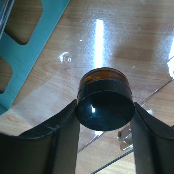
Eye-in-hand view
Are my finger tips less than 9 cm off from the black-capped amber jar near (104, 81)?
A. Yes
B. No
A
